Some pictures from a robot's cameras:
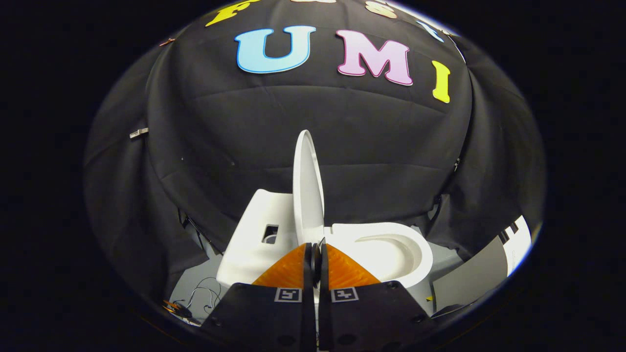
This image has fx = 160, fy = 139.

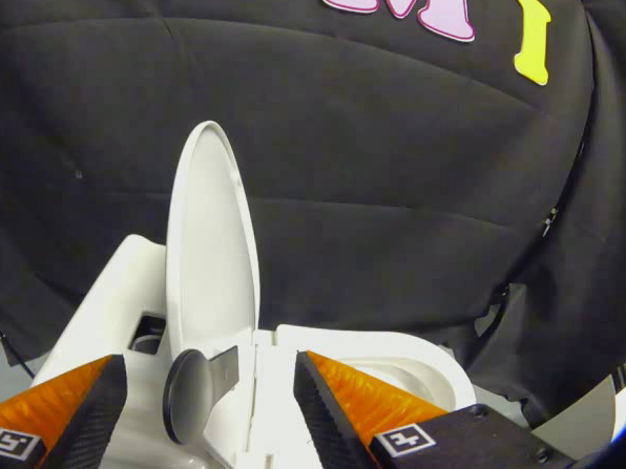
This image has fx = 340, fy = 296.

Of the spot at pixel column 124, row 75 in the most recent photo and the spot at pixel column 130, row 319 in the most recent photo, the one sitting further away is the spot at pixel column 124, row 75 in the most recent photo.
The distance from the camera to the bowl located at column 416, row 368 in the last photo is 66 centimeters.
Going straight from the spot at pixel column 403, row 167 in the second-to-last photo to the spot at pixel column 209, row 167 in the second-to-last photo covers 111 centimeters.
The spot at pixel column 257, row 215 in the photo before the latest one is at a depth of 43 centimeters.
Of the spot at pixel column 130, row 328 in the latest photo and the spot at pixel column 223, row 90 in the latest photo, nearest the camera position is the spot at pixel column 130, row 328 in the latest photo.
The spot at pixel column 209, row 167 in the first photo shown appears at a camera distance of 72 centimeters.
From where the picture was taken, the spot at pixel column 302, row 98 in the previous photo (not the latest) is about 58 centimeters away.
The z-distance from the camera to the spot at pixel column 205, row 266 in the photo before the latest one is 121 centimeters.
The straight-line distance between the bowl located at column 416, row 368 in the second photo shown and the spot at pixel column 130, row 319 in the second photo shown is 59 centimeters.
